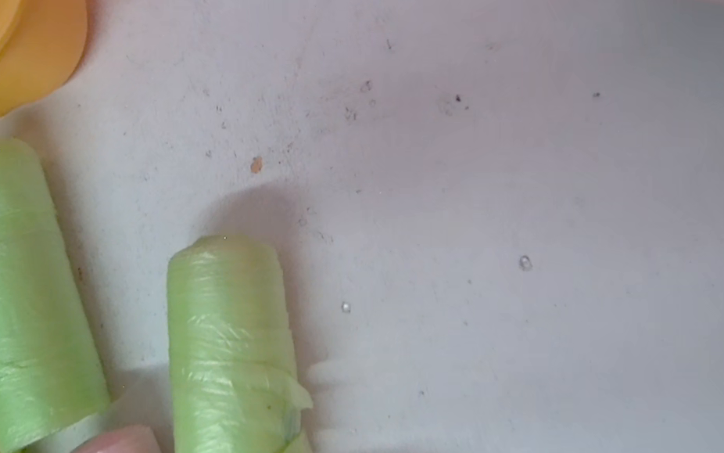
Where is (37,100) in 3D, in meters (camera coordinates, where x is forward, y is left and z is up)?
(0.271, 0.186, 0.067)

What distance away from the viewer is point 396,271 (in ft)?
0.800

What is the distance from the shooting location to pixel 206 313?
0.688 feet

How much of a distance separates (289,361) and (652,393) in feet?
0.462

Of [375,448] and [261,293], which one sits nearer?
[261,293]

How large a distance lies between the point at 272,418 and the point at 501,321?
0.337 feet

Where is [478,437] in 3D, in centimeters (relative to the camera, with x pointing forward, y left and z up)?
(23.5, -4.5, -8.1)

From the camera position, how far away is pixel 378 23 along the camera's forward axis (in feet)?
0.835

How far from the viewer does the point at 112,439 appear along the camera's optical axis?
21.9 centimetres

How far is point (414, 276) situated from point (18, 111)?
9.29 inches

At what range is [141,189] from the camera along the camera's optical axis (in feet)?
0.853

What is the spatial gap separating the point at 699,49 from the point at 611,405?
0.456ft

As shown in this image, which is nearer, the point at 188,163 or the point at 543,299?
the point at 543,299

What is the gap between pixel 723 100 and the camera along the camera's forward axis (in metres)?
0.236

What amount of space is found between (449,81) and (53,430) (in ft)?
0.750

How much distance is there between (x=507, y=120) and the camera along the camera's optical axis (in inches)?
9.61

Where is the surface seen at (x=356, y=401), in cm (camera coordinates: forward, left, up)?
(24.1, 0.5, -7.2)

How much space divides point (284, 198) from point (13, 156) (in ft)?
0.446

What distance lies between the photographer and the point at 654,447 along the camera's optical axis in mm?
228

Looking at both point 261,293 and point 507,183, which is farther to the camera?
point 507,183

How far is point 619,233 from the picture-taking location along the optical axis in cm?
23.6
